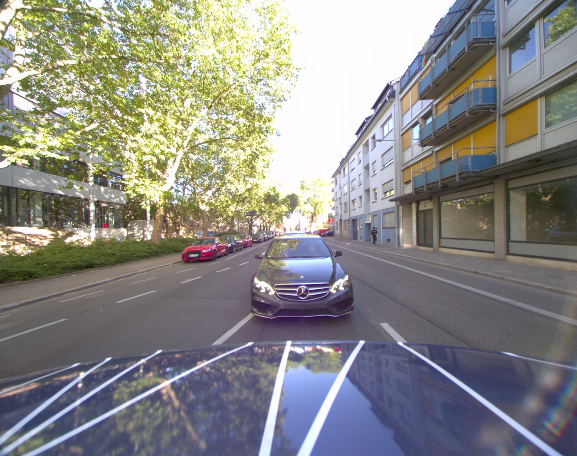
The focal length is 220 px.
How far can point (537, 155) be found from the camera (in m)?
7.72

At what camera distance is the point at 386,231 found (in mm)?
19875

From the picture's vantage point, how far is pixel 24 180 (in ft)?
57.8

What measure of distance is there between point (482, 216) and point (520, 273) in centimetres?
697

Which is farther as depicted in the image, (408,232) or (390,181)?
(390,181)

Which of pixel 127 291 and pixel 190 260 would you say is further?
pixel 190 260

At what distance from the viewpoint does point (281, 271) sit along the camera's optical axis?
4150 mm

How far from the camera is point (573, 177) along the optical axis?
671cm

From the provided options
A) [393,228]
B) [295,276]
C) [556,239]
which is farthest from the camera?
[393,228]

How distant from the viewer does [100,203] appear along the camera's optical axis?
24579mm

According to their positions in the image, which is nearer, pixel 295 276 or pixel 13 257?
pixel 295 276

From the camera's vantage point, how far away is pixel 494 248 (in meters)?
9.35

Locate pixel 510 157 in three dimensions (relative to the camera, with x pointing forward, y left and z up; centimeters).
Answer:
(863, -887, 279)

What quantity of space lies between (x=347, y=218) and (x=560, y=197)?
889 inches

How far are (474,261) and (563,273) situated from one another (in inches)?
110

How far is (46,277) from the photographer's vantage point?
25.3 feet

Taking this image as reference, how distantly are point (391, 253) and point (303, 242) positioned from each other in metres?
11.1

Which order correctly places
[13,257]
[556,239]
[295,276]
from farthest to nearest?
[556,239] → [13,257] → [295,276]

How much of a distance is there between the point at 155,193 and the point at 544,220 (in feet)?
75.9

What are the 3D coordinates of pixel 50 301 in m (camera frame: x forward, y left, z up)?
(5.93, 6.55, -2.01)

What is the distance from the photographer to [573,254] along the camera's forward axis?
6.70 metres

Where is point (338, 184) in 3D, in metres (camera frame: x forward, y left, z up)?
(40.98, -9.42, 8.17)

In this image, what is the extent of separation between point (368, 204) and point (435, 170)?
14245mm
